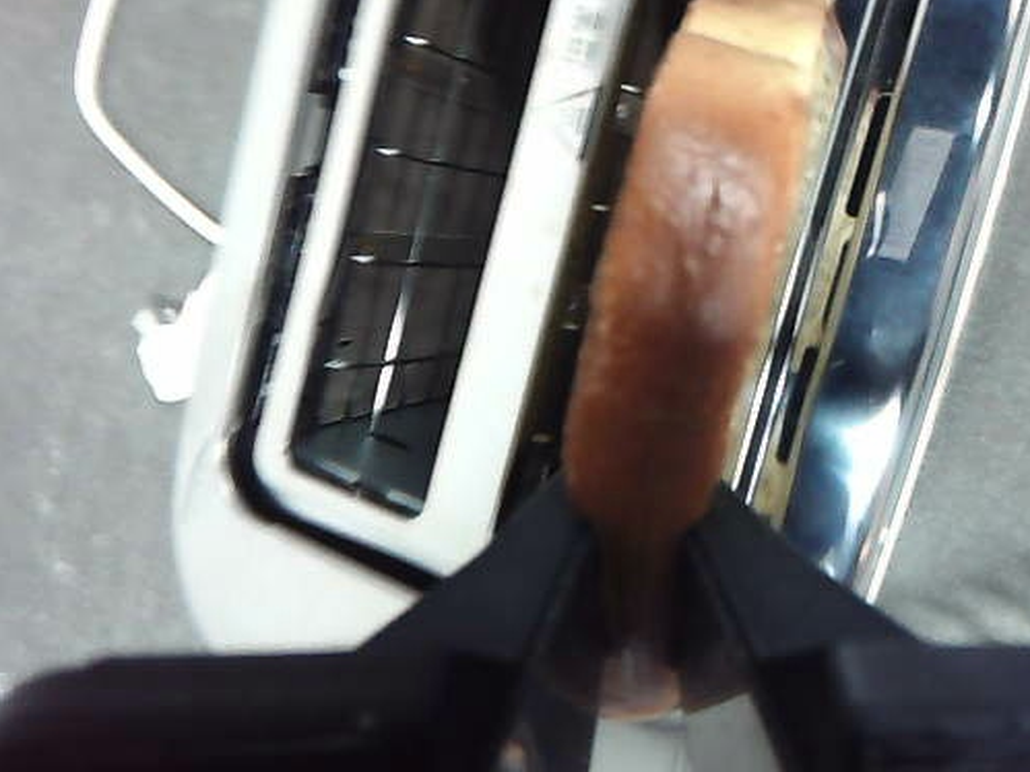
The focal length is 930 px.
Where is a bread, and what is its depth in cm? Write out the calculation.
Position in the image: (706, 215)
Edge pixels: (599, 266), (770, 314)
Apparent size = sqrt((770 - 599)^2 + (314 - 266)^2) = 178 px
Real size ≈ 1.8 cm
Distance from the camera = focal length * real size / apparent size = 930 * 1.8 / 178 = 9.4 cm
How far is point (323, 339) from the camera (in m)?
0.210
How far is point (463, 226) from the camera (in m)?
0.246
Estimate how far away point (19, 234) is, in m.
0.496
